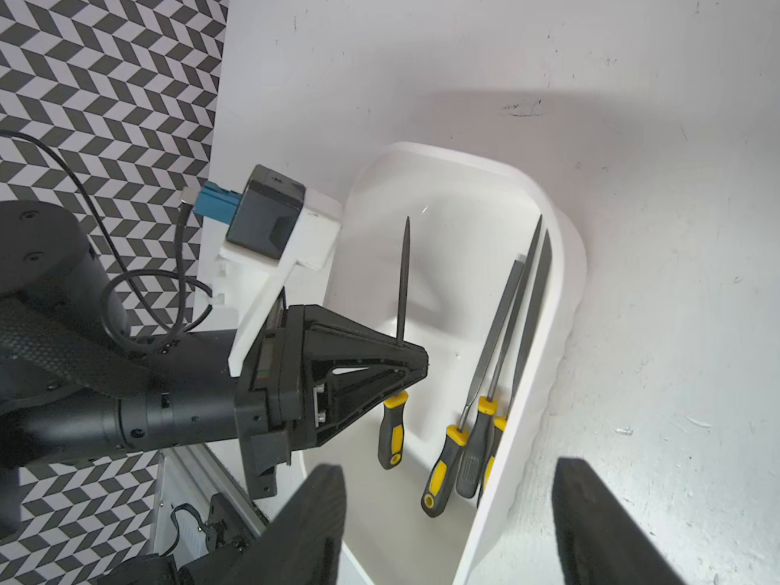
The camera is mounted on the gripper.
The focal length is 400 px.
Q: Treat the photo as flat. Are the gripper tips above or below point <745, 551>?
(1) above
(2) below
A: 1
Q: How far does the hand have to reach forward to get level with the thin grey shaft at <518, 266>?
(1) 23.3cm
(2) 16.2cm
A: 2
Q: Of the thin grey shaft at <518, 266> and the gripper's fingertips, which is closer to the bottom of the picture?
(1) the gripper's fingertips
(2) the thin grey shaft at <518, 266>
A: 1
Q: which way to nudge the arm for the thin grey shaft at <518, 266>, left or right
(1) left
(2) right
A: 2
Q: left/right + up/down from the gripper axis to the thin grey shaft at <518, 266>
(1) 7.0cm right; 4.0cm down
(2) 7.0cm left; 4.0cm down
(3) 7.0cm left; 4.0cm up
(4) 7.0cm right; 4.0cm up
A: 1
